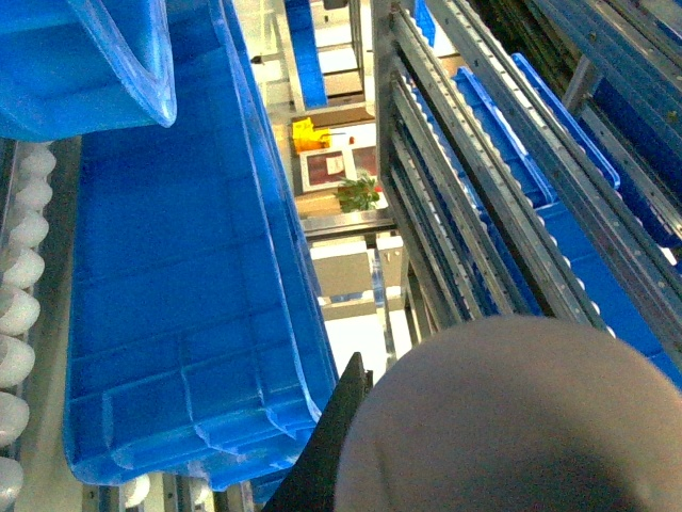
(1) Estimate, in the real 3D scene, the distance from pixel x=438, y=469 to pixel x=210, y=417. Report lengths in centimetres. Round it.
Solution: It comes to 24 centimetres.
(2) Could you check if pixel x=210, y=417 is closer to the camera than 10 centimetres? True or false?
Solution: False.
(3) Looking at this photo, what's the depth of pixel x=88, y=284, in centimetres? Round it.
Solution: Somewhere near 32 centimetres.
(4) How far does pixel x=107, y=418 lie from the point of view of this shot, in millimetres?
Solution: Roughly 272 millimetres from the viewpoint.
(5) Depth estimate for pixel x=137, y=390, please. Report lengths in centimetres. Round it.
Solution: Maybe 28 centimetres.
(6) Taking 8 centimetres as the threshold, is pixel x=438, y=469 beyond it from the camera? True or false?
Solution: False.
